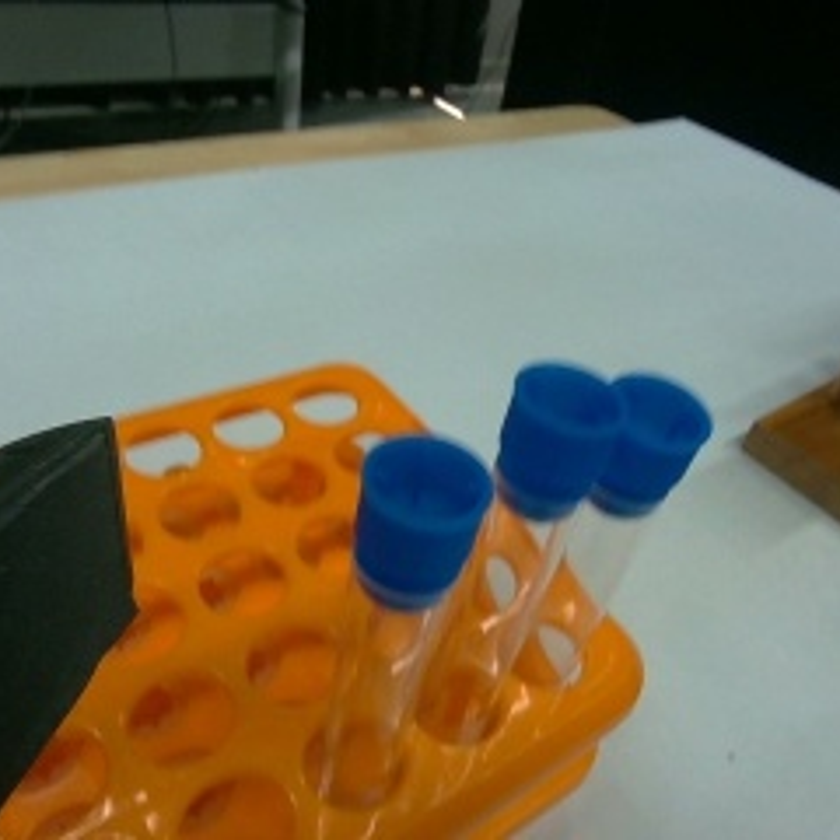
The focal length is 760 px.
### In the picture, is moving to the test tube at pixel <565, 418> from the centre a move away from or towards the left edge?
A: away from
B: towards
A

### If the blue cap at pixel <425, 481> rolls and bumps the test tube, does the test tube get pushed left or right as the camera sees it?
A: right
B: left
A

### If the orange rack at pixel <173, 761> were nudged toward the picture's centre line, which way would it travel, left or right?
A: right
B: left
A

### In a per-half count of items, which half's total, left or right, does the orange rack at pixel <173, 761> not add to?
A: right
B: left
A

